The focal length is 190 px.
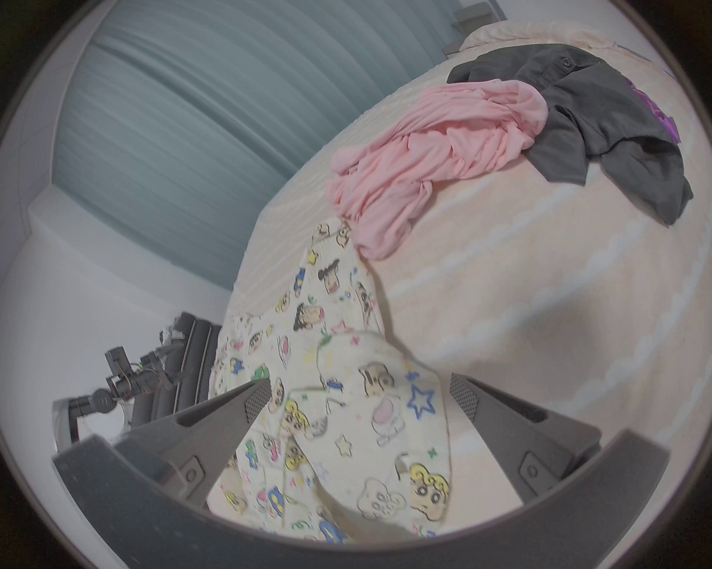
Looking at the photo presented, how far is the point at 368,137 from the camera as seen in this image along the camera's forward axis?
48.0 cm

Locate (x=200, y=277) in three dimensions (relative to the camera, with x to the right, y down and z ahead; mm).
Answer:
(-1732, -86, 1772)

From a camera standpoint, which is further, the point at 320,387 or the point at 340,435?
the point at 320,387

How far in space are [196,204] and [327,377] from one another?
1.809 metres

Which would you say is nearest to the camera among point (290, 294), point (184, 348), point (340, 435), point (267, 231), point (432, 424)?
point (432, 424)

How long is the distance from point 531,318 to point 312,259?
0.924ft

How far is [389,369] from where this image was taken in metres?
0.150

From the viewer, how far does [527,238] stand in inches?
5.13

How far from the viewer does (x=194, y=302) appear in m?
1.635

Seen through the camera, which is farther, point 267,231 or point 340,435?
point 267,231

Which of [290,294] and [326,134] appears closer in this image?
[290,294]

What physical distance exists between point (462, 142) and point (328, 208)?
29.2cm

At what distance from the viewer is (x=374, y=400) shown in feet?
0.519

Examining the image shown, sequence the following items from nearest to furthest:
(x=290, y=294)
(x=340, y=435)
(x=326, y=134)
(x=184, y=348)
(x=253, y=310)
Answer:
(x=340, y=435)
(x=290, y=294)
(x=253, y=310)
(x=326, y=134)
(x=184, y=348)

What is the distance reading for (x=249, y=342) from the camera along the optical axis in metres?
0.380

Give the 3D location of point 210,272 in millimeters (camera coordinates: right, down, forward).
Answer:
(-1593, -137, 1786)

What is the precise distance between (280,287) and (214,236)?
1.656m

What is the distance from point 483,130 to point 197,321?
232.5cm

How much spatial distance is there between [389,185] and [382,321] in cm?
16.2

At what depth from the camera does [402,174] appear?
20.4 cm

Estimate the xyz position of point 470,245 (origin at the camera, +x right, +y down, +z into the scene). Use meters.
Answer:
(0.111, -0.038, 0.166)

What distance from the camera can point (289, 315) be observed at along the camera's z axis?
1.022ft

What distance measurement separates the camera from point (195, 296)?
5.458ft
